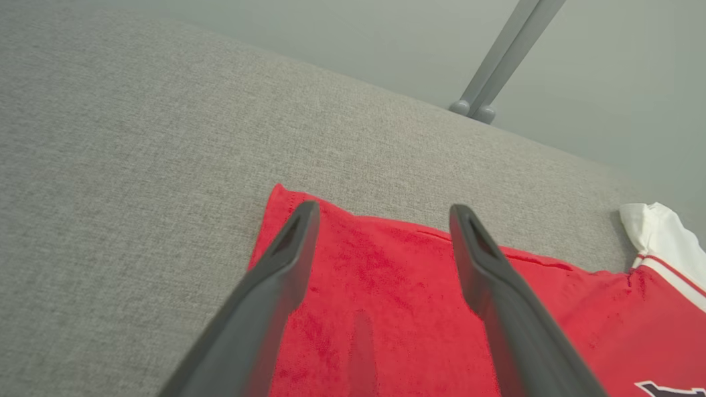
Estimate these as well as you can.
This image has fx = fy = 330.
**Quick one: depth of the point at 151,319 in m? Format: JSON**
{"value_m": 0.127}

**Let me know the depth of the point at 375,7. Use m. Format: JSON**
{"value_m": 0.488}

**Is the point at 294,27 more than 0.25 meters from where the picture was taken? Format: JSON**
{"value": true}

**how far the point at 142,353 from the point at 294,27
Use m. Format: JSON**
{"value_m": 0.509}

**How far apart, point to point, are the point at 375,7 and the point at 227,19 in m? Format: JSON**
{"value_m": 0.225}

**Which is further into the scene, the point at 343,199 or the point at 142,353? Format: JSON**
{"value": "point at 343,199"}

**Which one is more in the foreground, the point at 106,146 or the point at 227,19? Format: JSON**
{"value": "point at 106,146"}

